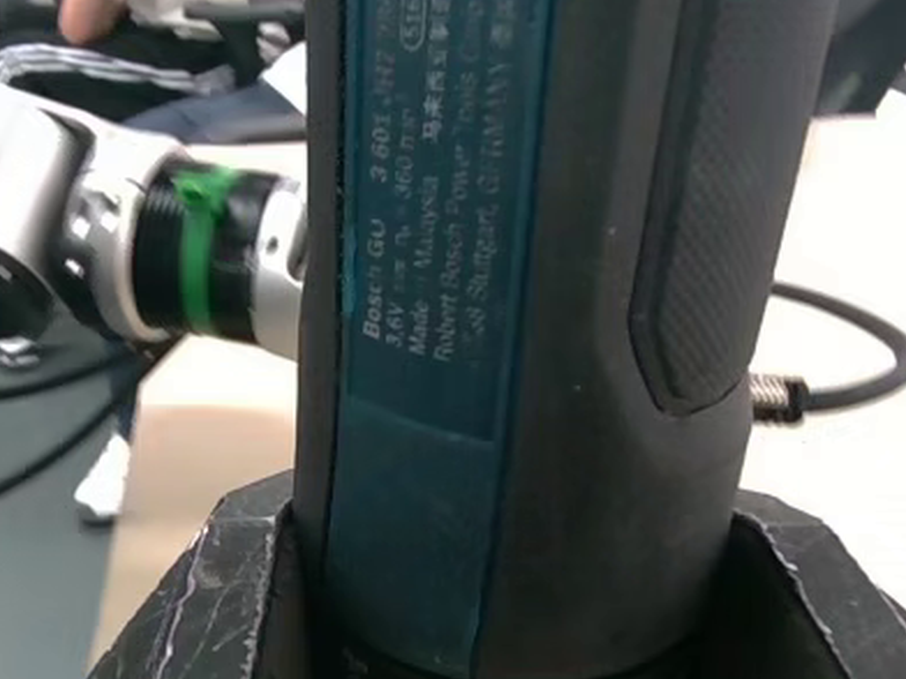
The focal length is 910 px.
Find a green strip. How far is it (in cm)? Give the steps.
Position in the image: (204, 185)
Edges: (185, 317), (207, 166)
Apparent size = √((207 - 185)² + (317 - 166)²) = 153 px
Real size ≈ 4.6 cm
Distance from the camera = focal length · real size / apparent size = 910 · 4.6 / 153 = 27.4 cm
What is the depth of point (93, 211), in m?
0.272
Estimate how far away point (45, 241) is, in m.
0.271
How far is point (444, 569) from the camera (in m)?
0.067
